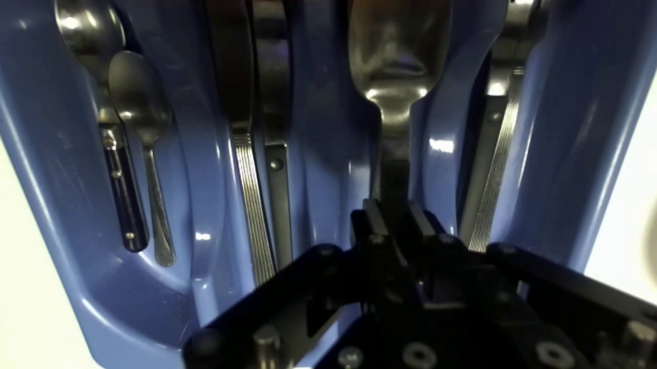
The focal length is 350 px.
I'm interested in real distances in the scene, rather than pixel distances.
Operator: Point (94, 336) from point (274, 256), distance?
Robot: Roughly 11.1 centimetres
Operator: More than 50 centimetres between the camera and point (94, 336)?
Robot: Nope
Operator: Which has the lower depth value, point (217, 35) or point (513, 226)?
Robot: Point (217, 35)
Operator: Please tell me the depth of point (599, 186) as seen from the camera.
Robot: Roughly 17.3 centimetres
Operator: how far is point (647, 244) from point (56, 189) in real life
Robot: Roughly 36.4 centimetres
